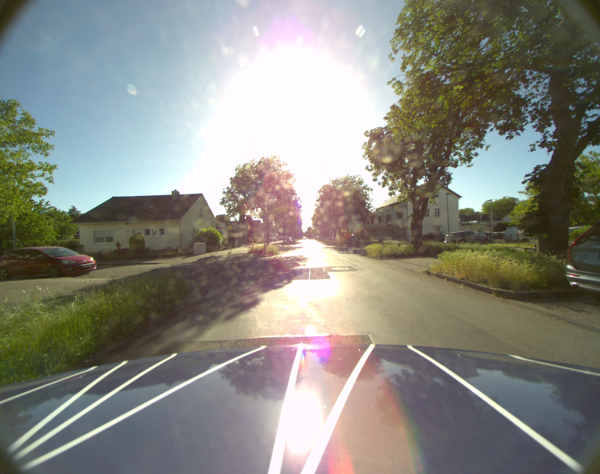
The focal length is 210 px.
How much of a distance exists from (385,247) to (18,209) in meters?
19.1

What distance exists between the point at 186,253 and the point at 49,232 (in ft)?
52.4

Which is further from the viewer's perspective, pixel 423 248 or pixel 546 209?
pixel 423 248

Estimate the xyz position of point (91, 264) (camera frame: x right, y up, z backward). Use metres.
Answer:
(-11.04, -1.31, -11.09)

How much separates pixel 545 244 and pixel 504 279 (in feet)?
7.78

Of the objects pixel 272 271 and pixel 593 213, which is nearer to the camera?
pixel 272 271

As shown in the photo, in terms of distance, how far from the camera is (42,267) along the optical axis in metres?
9.95

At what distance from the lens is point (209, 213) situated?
28012mm

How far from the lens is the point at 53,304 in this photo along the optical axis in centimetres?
438

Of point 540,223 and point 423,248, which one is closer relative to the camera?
point 540,223

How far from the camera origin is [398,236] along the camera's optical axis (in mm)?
40523

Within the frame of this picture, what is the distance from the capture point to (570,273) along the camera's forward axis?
4.06 m

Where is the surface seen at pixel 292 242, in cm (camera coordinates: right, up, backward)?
(-201, -65, -5006)

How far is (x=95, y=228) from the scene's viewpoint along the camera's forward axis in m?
21.9

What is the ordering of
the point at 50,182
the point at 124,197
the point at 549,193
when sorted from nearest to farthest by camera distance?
1. the point at 549,193
2. the point at 50,182
3. the point at 124,197

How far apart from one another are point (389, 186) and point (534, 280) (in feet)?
45.2

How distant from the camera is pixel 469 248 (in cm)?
1285

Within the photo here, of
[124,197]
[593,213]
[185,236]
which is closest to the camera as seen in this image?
[185,236]

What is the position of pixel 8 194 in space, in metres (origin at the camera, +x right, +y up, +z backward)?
(-11.94, 1.84, -8.59)

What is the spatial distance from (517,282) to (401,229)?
3668 centimetres

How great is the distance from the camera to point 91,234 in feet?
71.8

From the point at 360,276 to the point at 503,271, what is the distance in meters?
4.14

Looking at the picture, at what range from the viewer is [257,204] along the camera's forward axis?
2239 cm
